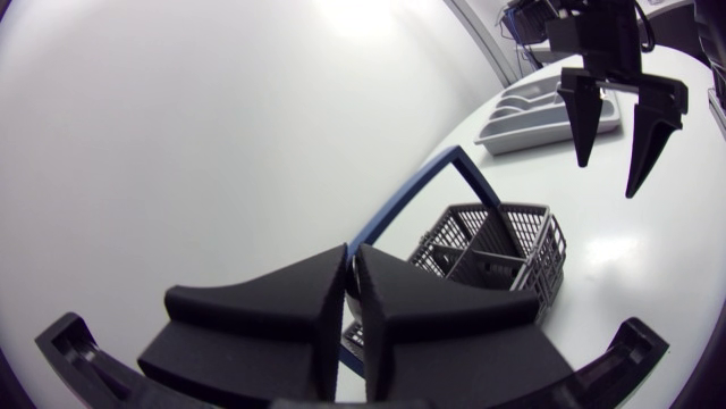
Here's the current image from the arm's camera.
the basket near column 488, row 245 or the organizer near column 545, row 108 farther away: The organizer.
farther from lens, pixel column 197, row 269 or pixel column 523, row 32: Pixel column 523, row 32.
distance from camera to pixel column 438, row 157: 22.4 centimetres.
3D distance between the organizer near column 545, row 108 and the basket near column 488, row 245: 40.0 centimetres.
